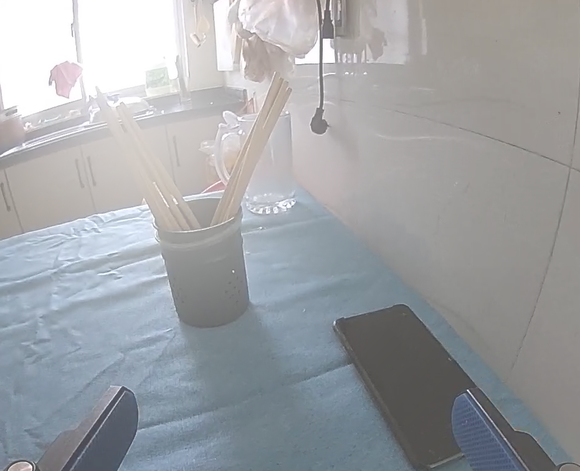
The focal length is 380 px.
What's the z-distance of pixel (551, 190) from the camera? around 12.3 in
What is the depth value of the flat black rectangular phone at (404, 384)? around 10.1 in
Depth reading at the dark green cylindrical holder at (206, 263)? around 12.5 in
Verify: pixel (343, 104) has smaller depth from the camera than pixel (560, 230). no
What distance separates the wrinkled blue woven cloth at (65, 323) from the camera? around 13.9 in
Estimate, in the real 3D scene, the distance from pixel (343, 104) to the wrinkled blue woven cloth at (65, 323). around 24.0 in
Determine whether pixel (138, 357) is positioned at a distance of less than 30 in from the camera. yes
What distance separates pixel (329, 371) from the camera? around 11.3 in
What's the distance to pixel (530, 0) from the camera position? around 10.6 in
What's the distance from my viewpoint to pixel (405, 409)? around 9.3 in
